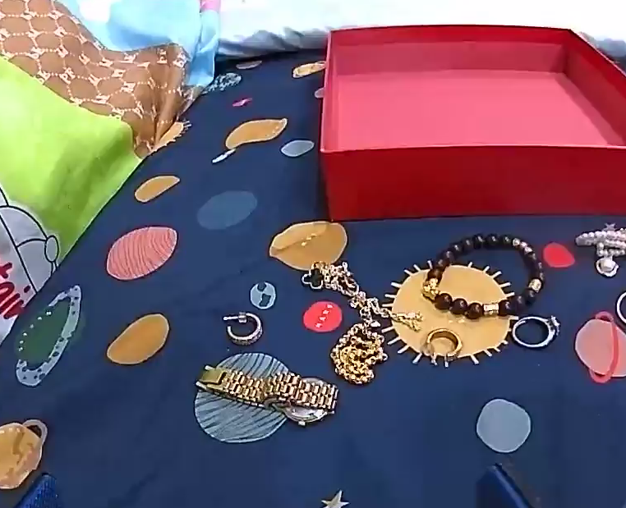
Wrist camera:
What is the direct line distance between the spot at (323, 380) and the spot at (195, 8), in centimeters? 48.6 cm
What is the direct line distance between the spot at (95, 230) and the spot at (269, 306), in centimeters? 16.2 cm
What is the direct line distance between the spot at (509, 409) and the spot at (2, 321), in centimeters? 30.1 cm
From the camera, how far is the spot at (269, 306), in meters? 0.263 m
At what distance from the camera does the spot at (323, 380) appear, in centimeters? 22.5 cm
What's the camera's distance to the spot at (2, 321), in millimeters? 282 mm
